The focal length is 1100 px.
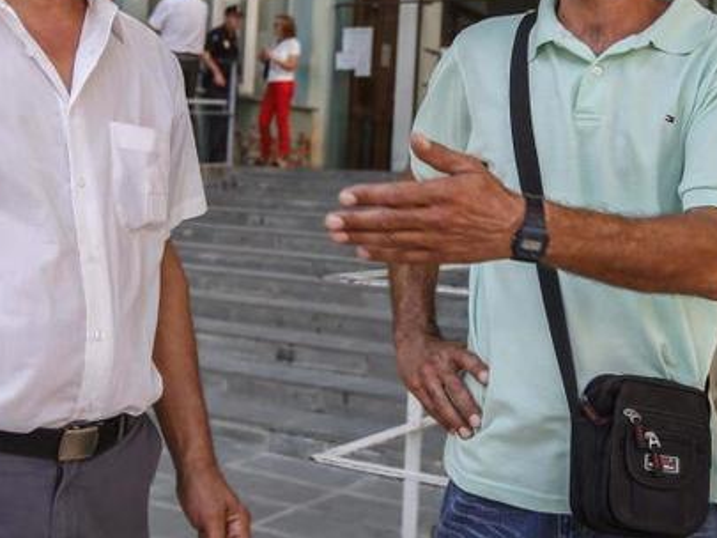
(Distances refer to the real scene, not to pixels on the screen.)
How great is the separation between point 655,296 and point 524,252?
408 millimetres

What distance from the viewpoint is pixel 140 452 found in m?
1.90

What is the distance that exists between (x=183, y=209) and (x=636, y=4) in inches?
35.6

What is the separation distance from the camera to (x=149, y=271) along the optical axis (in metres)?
1.93

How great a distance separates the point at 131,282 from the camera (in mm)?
1869

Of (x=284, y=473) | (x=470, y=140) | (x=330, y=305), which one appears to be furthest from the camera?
(x=330, y=305)

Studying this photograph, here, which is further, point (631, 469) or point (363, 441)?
point (363, 441)

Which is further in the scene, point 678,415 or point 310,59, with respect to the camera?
point 310,59

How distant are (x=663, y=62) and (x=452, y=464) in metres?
0.74

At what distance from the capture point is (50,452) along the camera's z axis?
5.75 feet

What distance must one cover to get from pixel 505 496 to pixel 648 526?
26 cm

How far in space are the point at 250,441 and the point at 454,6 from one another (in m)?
9.58

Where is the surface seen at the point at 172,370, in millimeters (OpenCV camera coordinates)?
(-336, 186, 2083)

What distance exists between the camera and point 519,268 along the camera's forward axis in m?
1.76

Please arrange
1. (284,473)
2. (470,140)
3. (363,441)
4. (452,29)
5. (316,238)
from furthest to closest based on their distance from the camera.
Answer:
(452,29), (316,238), (284,473), (363,441), (470,140)

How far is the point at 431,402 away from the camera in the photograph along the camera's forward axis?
1835 millimetres

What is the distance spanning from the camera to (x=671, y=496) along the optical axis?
1.54 meters

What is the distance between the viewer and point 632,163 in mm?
1643

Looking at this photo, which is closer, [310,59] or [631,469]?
[631,469]

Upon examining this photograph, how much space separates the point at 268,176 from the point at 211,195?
0.82 meters

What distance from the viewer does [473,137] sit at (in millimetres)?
1799

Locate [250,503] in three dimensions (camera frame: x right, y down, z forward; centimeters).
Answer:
(-48, 106, 513)

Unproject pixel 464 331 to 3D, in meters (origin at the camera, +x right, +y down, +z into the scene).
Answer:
(0.67, 0.39, 6.85)
